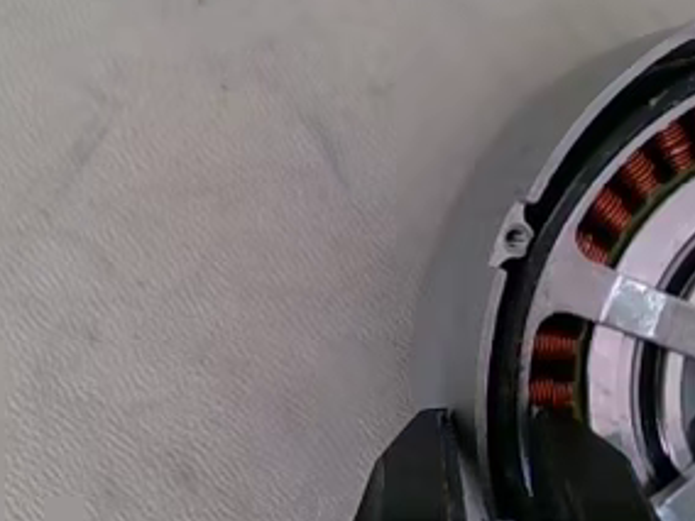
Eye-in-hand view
Q1. camera distance: the surface at (55,77) less than the surface at (439,451)? Yes or no?
A1. No.

Q2. camera distance: the surface at (307,77) less than the surface at (498,441)? Yes or no?
A2. No.

Q3. How much distance separates the camera from the surface at (236,99)? (Unit: meters) Leave out the unit.
A3. 0.127

Q4. What's the depth to the surface at (204,59)? (Unit: meters) Leave out the unit.
A4. 0.126

Q5. is the surface at (23,262) further away than 0.3 meters from cam
Yes or no?
A5. No.

